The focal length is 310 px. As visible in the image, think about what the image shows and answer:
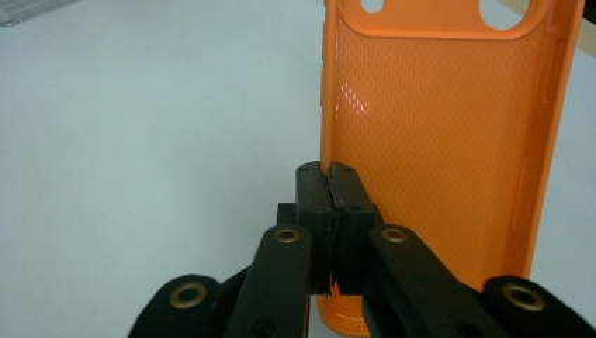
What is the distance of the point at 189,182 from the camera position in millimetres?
202

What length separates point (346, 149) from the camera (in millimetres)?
97

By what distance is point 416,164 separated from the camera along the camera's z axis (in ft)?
0.319

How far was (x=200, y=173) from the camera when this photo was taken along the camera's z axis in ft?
0.673

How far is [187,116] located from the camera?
224mm

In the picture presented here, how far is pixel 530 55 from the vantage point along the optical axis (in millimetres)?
92

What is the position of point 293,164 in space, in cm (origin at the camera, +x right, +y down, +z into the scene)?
(-0.3, -0.3, 21.3)

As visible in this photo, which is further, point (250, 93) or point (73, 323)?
point (250, 93)

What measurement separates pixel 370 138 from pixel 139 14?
0.266 meters

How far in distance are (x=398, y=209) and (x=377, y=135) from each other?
0.087ft

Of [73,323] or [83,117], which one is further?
[83,117]

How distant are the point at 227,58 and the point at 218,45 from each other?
0.016 meters

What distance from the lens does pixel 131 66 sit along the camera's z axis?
24.0 cm

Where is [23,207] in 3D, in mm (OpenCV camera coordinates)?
(-169, 24, 187)

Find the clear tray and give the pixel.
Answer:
[28, 10]

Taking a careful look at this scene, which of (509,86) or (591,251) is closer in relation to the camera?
(509,86)

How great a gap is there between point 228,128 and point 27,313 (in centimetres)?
15.4

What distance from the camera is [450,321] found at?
4.6cm
